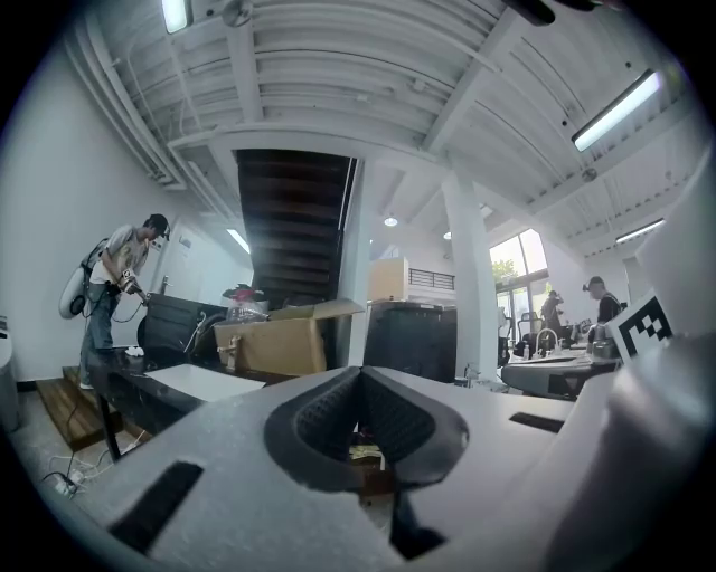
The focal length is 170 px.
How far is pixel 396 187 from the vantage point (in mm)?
2780

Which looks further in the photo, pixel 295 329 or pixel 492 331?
pixel 492 331

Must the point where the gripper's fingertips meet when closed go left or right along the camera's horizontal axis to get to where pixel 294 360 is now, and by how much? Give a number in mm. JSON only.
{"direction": "left", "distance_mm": 314}

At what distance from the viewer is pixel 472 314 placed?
1.077 meters

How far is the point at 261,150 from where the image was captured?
57.78 inches

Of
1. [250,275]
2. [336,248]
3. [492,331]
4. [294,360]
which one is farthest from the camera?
[250,275]

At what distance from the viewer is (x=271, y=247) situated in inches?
87.29

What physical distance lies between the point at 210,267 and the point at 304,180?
2841 millimetres

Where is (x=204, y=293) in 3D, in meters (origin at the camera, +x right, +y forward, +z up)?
(-3.074, 2.682, -0.183)

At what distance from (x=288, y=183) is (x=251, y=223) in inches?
30.55

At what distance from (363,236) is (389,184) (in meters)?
2.148

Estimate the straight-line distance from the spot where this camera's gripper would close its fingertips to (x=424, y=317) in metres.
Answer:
1.251

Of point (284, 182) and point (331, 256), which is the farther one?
point (331, 256)

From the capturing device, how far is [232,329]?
2.386ft

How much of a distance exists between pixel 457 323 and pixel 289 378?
1.368 meters

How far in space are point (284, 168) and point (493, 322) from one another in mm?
2455

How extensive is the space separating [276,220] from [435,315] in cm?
218.7

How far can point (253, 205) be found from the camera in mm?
1816

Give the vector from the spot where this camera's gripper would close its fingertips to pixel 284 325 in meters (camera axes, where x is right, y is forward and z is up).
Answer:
(-0.355, 0.642, -0.144)

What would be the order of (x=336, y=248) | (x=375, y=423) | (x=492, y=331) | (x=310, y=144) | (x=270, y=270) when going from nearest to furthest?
(x=375, y=423), (x=492, y=331), (x=310, y=144), (x=336, y=248), (x=270, y=270)

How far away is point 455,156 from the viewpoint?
4.712 ft

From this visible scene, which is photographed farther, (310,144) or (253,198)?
(253,198)

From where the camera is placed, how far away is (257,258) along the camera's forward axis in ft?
7.723

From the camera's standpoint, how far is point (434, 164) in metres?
1.362

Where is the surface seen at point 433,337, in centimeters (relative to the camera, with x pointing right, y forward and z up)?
(59.2, 122.5, -42.3)

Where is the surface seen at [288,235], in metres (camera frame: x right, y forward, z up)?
(-0.964, 2.180, 0.678)

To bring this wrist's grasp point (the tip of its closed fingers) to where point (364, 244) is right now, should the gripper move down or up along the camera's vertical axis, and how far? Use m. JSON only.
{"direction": "up", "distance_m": 0.347}
